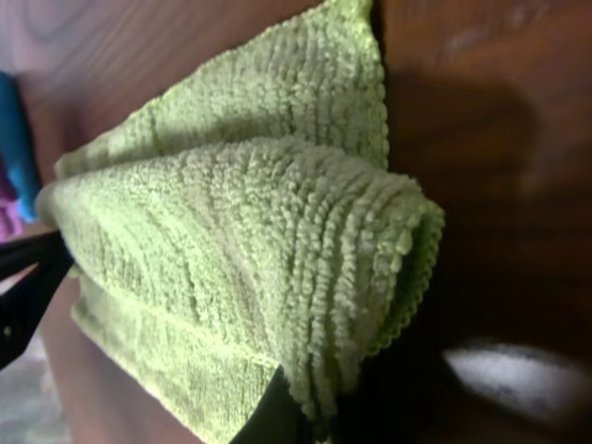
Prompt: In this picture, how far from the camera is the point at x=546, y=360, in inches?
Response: 2.4

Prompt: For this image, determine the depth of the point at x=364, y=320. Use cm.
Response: 6.9

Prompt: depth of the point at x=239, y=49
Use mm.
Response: 99

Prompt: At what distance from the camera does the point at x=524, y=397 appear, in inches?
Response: 2.6

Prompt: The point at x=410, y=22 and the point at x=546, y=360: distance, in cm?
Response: 5.9

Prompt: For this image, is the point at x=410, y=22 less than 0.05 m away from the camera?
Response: no

